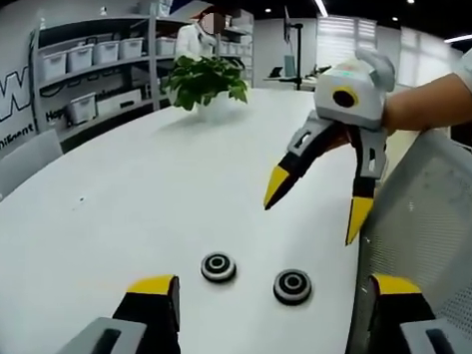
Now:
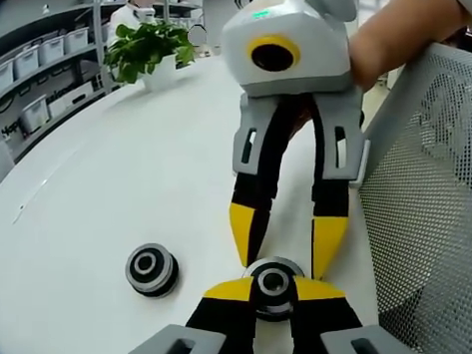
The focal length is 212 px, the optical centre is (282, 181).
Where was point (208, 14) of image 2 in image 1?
[256, 41]
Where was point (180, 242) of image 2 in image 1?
[237, 253]
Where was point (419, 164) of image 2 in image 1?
[402, 224]
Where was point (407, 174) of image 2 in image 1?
[393, 230]
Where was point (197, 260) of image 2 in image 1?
[248, 265]
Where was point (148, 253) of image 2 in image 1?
[219, 257]
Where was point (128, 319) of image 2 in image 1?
[195, 295]
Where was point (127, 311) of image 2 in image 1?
[195, 290]
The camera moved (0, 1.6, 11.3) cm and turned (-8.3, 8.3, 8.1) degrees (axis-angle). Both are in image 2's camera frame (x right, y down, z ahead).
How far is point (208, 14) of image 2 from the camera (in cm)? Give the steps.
Same point in image 1: (256, 41)
Lens distortion: too large to triangulate
Estimated depth ≈ 354.3 cm
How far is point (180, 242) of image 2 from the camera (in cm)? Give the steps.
Same point in image 1: (237, 253)
Lens distortion: too large to triangulate
Estimated depth ≈ 16.4 cm
